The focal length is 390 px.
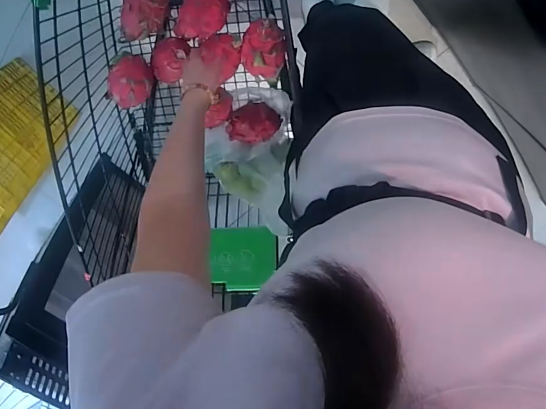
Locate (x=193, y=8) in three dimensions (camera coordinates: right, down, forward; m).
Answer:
(-0.143, -0.334, 0.596)

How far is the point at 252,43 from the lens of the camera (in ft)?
2.141

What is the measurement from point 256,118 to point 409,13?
683 mm

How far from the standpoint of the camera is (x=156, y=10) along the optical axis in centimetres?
60.8

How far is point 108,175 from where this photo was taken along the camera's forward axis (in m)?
1.122

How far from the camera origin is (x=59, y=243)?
1038mm

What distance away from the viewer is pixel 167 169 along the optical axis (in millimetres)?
411

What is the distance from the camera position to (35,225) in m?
1.683

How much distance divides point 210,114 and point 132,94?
0.578ft

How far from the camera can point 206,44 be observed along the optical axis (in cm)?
64.9

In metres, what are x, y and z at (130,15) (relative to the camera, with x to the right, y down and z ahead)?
(-0.263, -0.332, 0.600)

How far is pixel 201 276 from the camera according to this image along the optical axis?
32.6 cm

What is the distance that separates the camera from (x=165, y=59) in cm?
67.1

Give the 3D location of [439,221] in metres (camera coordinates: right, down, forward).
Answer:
(0.103, 0.011, 0.225)
